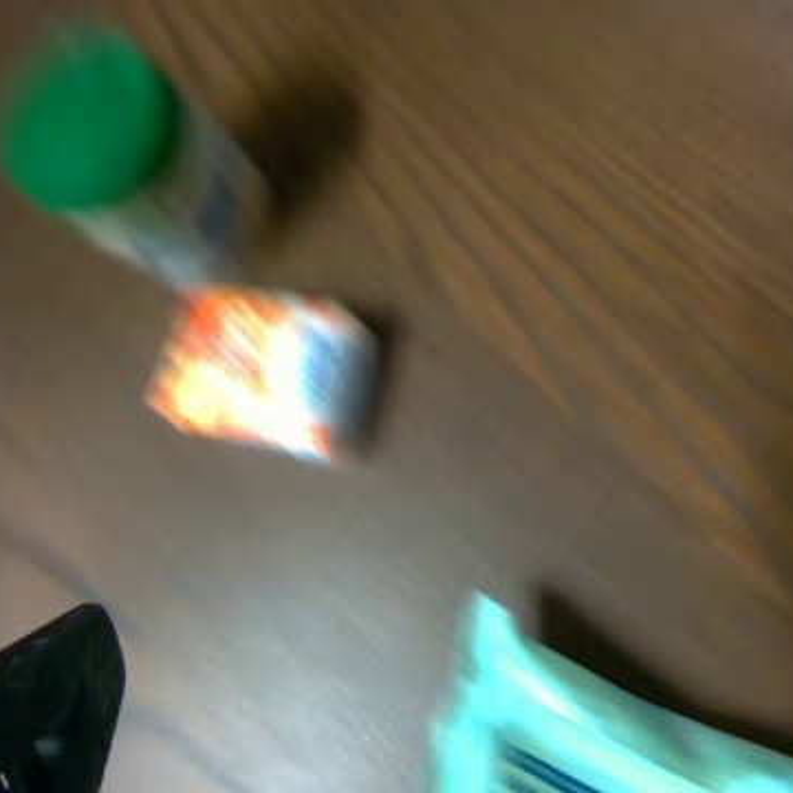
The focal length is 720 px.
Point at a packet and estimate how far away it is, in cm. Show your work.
Position in the image: (263, 377)
Endpoints: (248, 441), (280, 293)
Apparent size = √((280 − 248)² + (441 − 293)²) = 151 px
Actual size ≈ 5.7 cm
Distance = focal length × actual size ÷ apparent size = 720 × 5.7 ÷ 151 = 27.2 cm
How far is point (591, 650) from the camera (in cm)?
23.9
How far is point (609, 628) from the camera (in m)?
0.240
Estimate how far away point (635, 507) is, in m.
0.247
